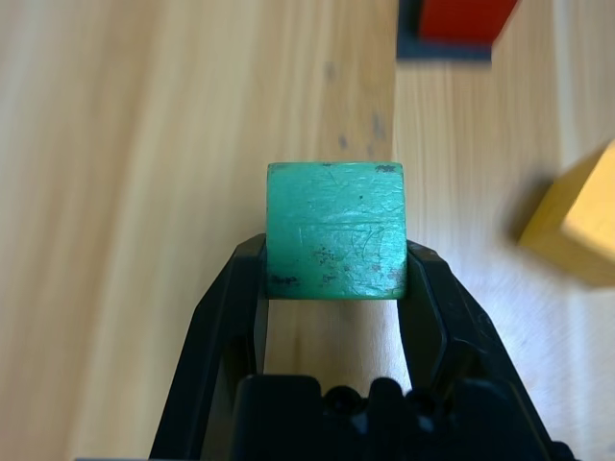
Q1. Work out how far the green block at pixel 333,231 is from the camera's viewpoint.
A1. 10.5 cm

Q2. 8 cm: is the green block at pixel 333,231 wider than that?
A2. no

